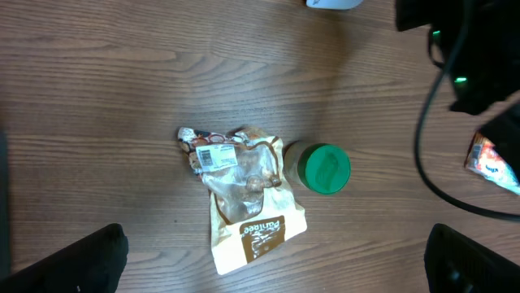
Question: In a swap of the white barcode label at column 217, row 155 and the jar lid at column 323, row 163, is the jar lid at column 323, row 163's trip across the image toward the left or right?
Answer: Left.

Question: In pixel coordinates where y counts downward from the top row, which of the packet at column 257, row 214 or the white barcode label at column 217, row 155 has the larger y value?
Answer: The packet.

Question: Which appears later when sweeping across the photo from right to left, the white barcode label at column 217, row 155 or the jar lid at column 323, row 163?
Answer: The white barcode label.

